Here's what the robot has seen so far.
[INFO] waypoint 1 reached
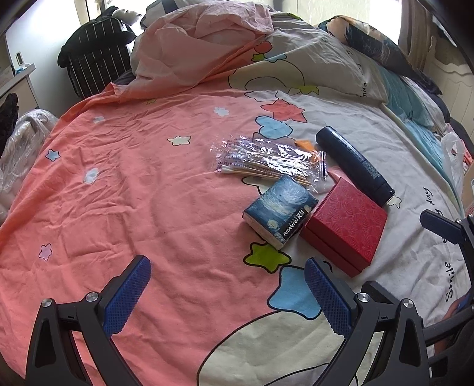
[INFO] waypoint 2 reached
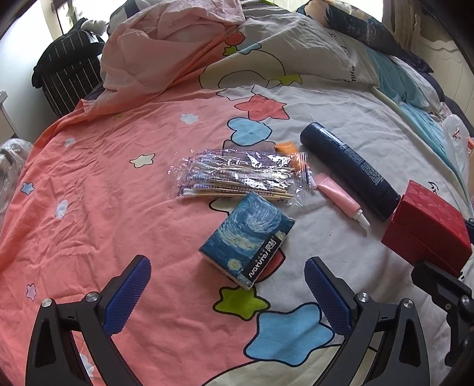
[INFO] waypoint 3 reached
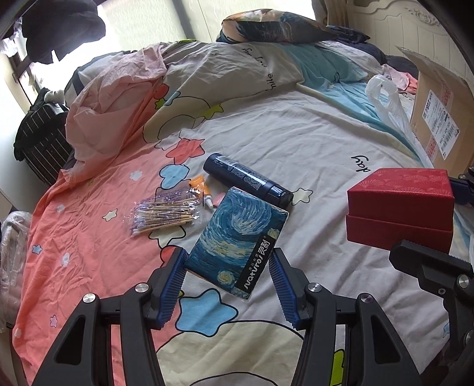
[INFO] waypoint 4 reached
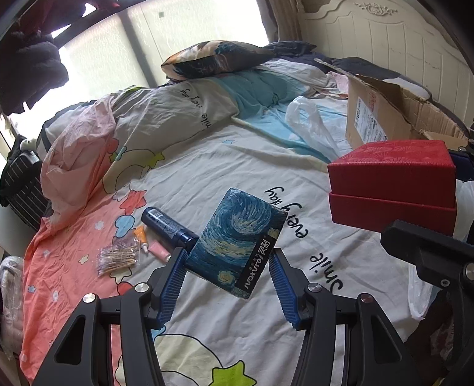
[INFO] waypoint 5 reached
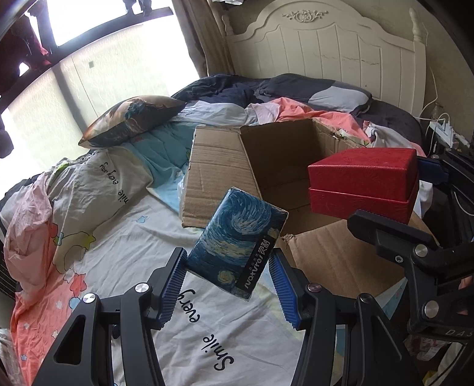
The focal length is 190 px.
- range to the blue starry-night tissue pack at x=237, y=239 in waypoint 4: 11.0 cm
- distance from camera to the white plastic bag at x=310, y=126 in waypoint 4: 33.6 cm
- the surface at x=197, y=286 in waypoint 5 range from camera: 29.5 cm
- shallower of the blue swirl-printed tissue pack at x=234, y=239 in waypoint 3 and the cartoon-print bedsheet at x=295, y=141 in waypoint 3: the blue swirl-printed tissue pack
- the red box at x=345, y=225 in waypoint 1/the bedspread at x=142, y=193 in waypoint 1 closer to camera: the red box
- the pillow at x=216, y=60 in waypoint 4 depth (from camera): 52.0 cm
